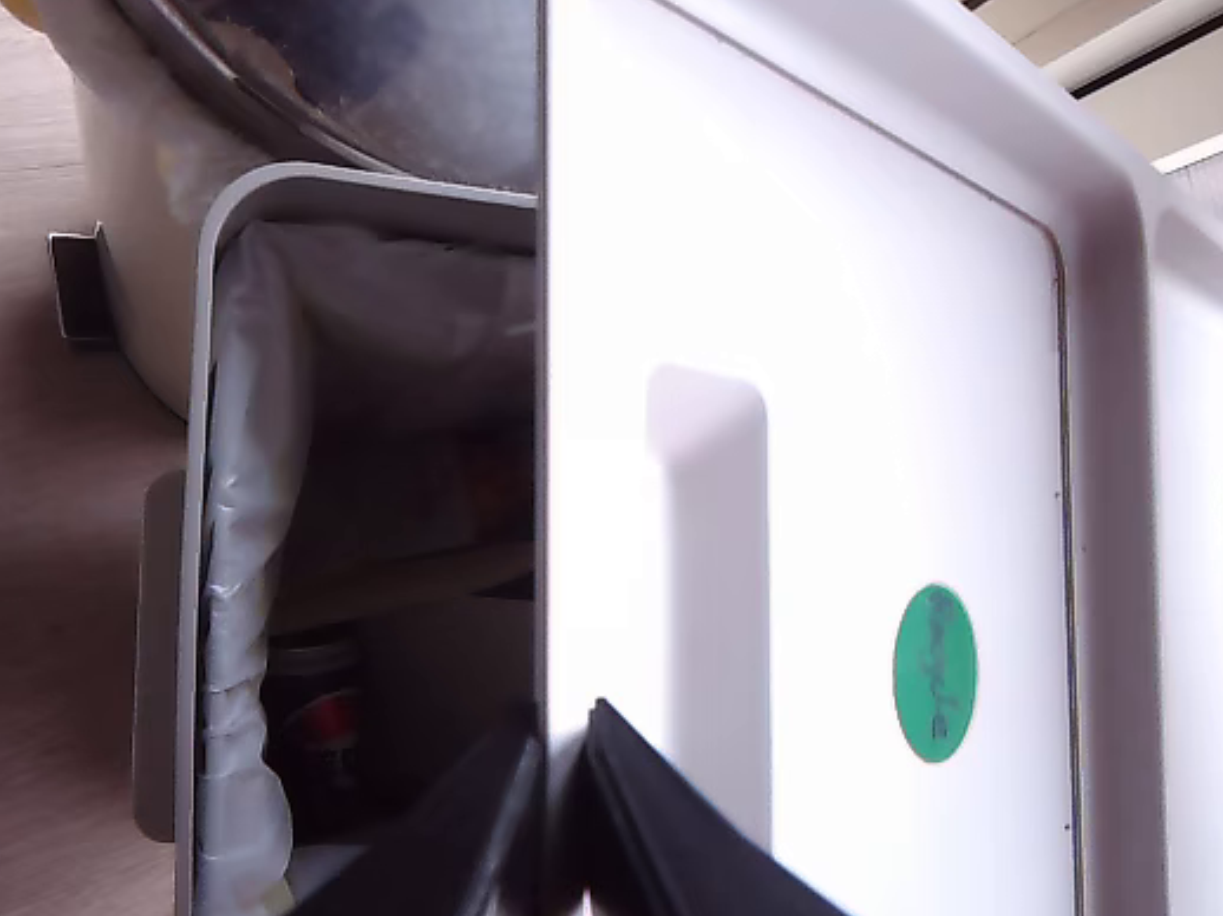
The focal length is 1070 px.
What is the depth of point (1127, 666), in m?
0.247
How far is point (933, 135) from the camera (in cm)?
20.7
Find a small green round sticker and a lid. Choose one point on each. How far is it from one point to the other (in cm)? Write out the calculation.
Small green round sticker: at (936, 662), depth ≈ 20.7 cm
Lid: at (383, 43), depth ≈ 31.0 cm
Difference across the image ≈ 20.3 cm
Depth difference = 31.0 − 20.7 = 10.3 cm
Total distance = √(difference across the image² + depth difference²) = √(20.3² + 10.3²) = 22.8 cm
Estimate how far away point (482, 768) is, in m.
0.108
